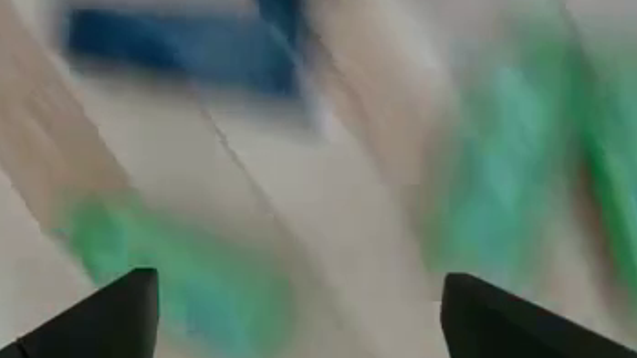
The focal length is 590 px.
If I'm looking through this camera, how far away is the point at (479,318)? Measure in metres.
0.093 metres
Can you tell me whether the point at (504,349) or the point at (579,0) is closer to the camera?
the point at (504,349)
How much is the distance from the point at (479,318) to the point at (59,289)? Measure in metres.
0.207 metres
Tell me how far into the scene the point at (333,95) sits, measured from the camera. Measure in metres.
0.245 metres
Could you estimate how far the point at (59,289) is from the camera? Measure in metres.
0.246 metres
How far does the point at (515,13) lie from the point of view of this shot? Measure in metres.
0.243 metres
I want to know how far the point at (530,110) is from the camera. Measure in metres.
0.215 metres
